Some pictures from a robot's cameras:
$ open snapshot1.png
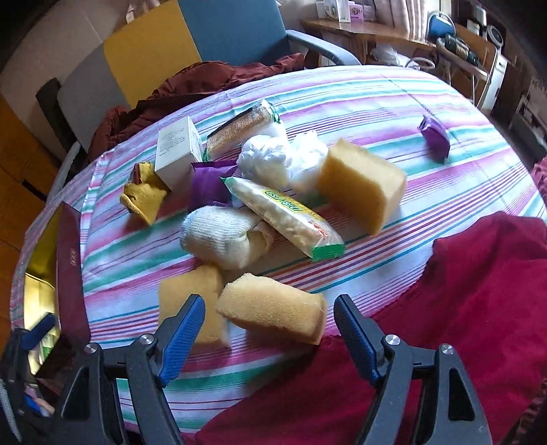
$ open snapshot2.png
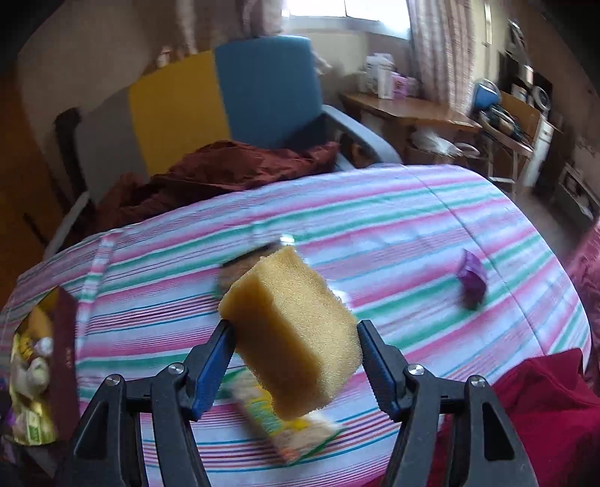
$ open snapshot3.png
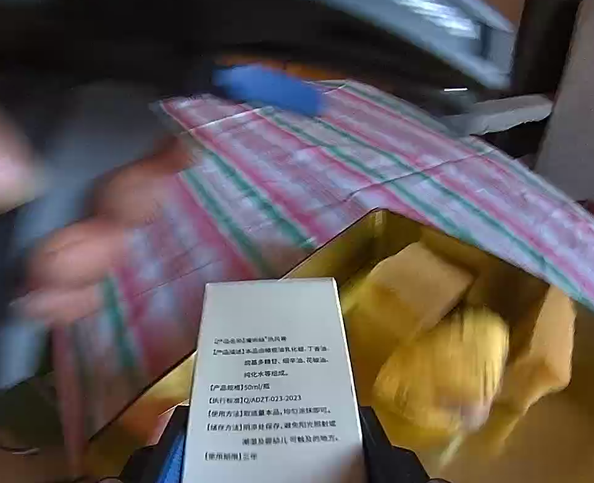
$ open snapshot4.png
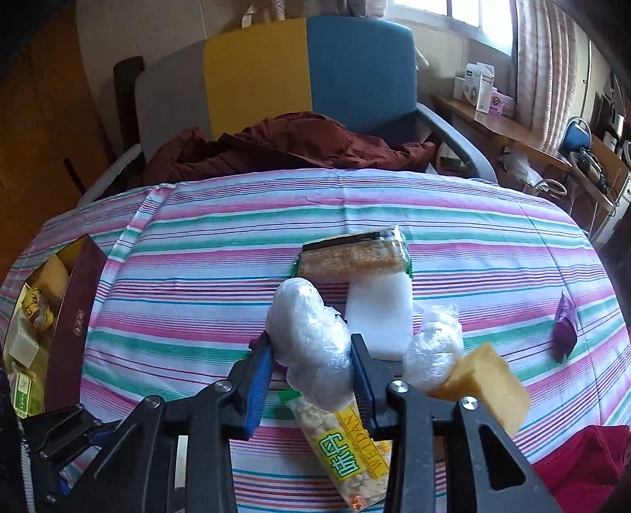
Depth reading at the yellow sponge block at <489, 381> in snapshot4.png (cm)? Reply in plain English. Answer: From where the picture was taken, the yellow sponge block at <489, 381> in snapshot4.png is about 11.5 cm away.
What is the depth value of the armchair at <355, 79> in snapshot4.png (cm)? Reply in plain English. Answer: The armchair at <355, 79> in snapshot4.png is at a depth of 60.2 cm.
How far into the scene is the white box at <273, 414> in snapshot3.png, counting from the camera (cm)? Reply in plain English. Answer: The white box at <273, 414> in snapshot3.png is at a depth of 9.7 cm.
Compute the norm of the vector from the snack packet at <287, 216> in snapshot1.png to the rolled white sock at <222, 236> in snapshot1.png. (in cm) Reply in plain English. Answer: Measured point to point, the snack packet at <287, 216> in snapshot1.png and the rolled white sock at <222, 236> in snapshot1.png are 5.1 cm apart.
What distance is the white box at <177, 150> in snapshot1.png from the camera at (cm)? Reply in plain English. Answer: The camera is separated from the white box at <177, 150> in snapshot1.png by 21.2 cm.
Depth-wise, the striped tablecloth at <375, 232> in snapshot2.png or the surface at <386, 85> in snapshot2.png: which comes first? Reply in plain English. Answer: Looking at the striped tablecloth at <375, 232> in snapshot2.png and the surface at <386, 85> in snapshot2.png, what sits nearer the lens is the striped tablecloth at <375, 232> in snapshot2.png.
